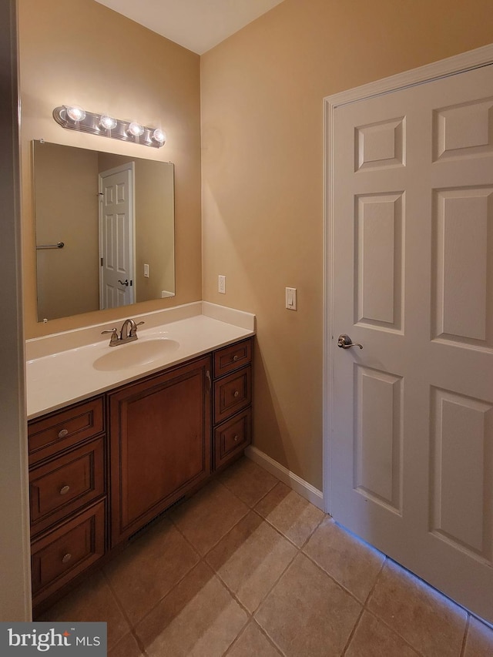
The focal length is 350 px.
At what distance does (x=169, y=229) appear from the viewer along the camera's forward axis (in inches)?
86.3

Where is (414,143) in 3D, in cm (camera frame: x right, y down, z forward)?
(63, -69, 132)

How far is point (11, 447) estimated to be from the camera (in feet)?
2.06

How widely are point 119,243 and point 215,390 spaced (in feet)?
3.19

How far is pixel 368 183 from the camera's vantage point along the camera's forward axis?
146cm

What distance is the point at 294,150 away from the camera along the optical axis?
1765mm

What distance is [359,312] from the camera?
157cm

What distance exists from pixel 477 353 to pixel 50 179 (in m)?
1.96

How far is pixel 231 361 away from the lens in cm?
203

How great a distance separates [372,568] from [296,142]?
6.64 ft

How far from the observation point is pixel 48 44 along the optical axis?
1588mm

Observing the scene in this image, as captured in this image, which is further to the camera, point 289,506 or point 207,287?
point 207,287

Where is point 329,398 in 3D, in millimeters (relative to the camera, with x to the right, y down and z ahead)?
(413, 349, 1756)

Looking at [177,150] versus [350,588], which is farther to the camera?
[177,150]

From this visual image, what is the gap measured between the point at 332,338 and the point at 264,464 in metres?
1.00

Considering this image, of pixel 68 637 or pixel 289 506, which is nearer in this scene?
pixel 68 637

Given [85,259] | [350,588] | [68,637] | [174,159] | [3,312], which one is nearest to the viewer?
[3,312]

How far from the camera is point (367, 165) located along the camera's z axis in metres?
1.46

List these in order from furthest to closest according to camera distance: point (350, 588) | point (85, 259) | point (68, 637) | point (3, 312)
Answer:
1. point (85, 259)
2. point (350, 588)
3. point (68, 637)
4. point (3, 312)

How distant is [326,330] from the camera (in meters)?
1.72

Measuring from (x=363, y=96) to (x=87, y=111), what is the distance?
1307mm

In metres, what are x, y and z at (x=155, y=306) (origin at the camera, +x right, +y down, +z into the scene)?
(-0.56, -0.13, 2.20)

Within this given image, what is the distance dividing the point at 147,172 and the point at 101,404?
53.0 inches
